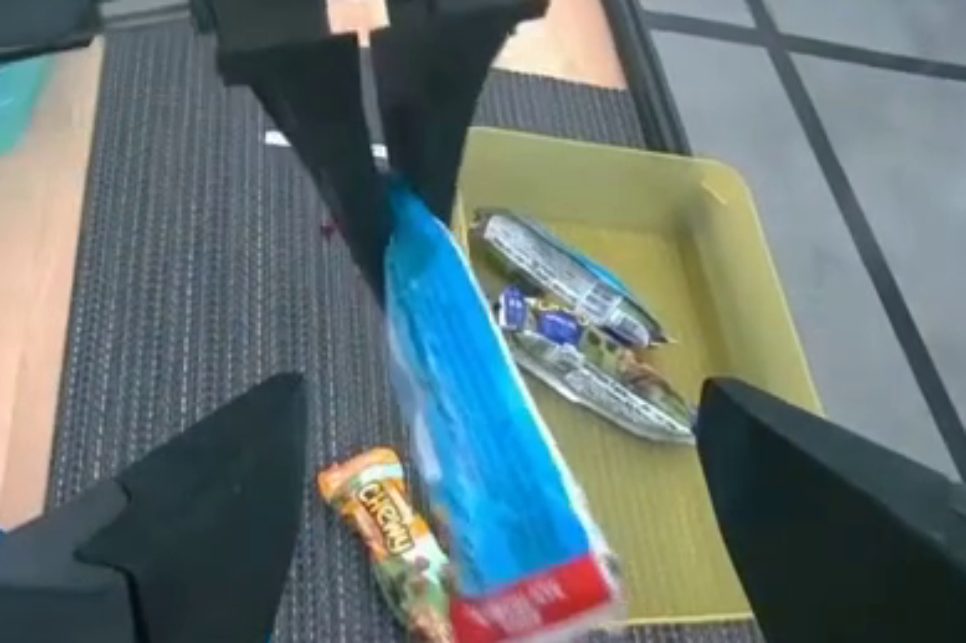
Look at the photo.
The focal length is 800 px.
In the gripper's frame, the shiny bright-blue wrapped bar at (480,458) sits relative to its pointing line, up or down, at 2.9 cm down.
Measured at the fingertips, my distance to the shallow yellow tray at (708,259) is 41.5 cm.
I can touch the tan wrapped bar at (425,584) with my fingertips by moving 1.2 cm left, 18.6 cm down and 18.4 cm forward.
Moving straight along its axis, the tool tip reaches the level of the shiny bright-blue wrapped bar at (480,458) after 3.7 cm.
